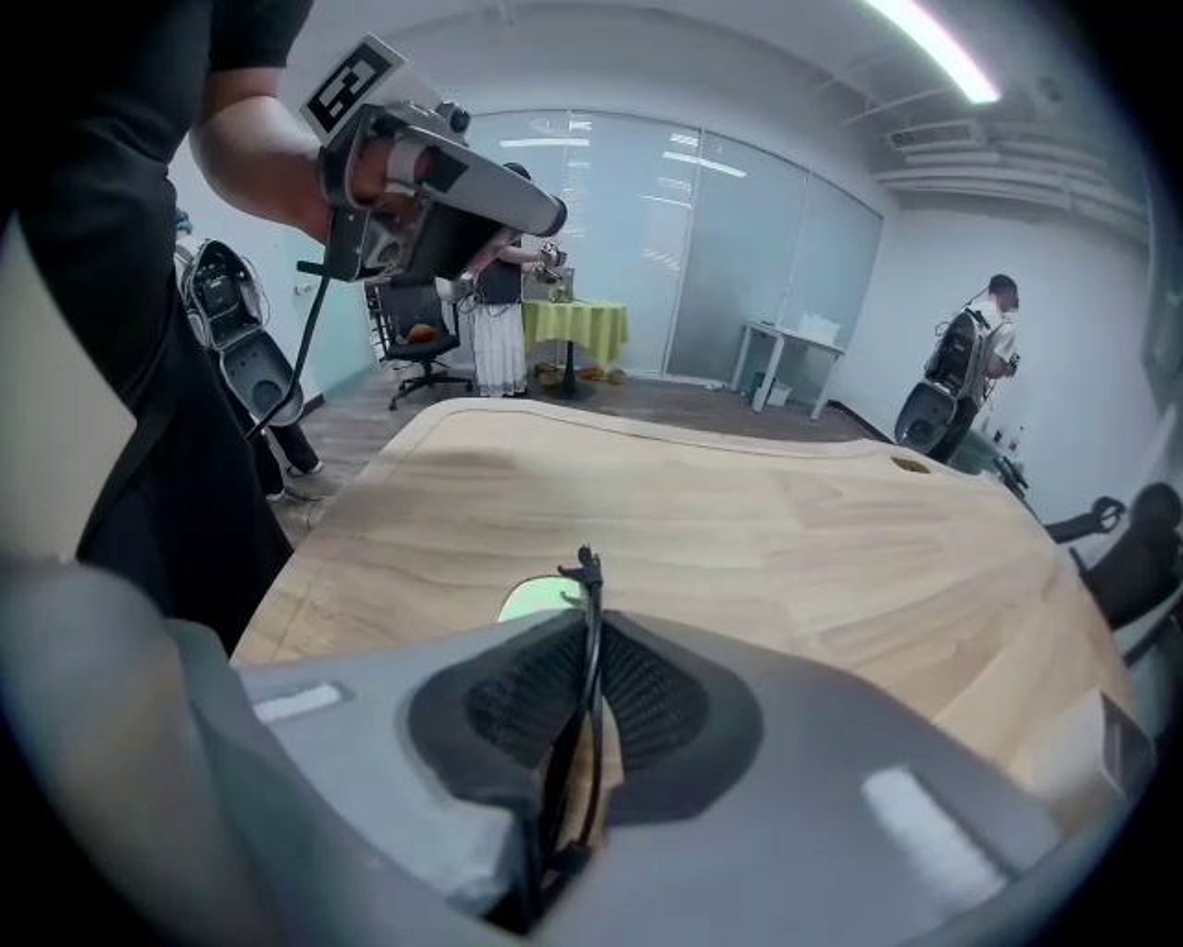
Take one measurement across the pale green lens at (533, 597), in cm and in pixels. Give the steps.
Physical span ~ 4.0 cm
Opposite edges: (506, 602), (583, 589)
Span in the image = sqrt((583 - 506)**2 + (602 - 589)**2) = 78 px
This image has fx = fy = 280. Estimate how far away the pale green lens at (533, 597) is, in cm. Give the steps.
Distance = focal length * physical span / span in the image = 280 * 4.0 / 78 = 14.4 cm
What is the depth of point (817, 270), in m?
2.071
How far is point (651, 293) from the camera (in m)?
2.393
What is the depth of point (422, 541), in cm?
15.2
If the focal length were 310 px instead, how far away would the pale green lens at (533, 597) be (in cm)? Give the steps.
Distance = focal length * physical span / span in the image = 310 * 4.0 / 78 = 15.9 cm
